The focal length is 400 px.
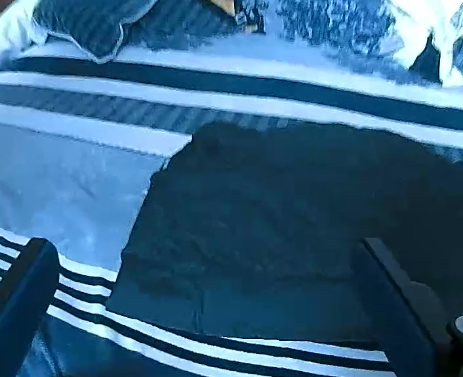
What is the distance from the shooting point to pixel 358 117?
765mm

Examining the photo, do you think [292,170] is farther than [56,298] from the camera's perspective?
Yes

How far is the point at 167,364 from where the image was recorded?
0.39m

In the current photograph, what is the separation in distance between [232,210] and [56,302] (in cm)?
23.3

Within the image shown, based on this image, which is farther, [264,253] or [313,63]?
[313,63]

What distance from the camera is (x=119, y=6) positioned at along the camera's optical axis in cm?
93.9

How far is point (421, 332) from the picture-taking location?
0.09m

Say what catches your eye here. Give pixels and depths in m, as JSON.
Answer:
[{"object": "dark garment", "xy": [326, 226], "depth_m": 0.441}, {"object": "striped blanket", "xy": [4, 180], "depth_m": 0.582}]

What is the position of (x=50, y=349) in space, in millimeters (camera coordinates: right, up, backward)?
(-190, -181, -381)

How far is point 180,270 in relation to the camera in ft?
1.33

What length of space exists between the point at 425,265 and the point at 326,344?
15.5 centimetres

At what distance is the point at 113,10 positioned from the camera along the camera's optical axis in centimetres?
93.6

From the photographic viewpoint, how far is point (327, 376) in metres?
0.39

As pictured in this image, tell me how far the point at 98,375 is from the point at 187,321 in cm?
11.1

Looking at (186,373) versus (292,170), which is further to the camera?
(292,170)

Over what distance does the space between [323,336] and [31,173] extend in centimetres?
50.0

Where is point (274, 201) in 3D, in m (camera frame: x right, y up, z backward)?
(0.049, -0.016, -0.456)

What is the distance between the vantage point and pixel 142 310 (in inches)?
15.45
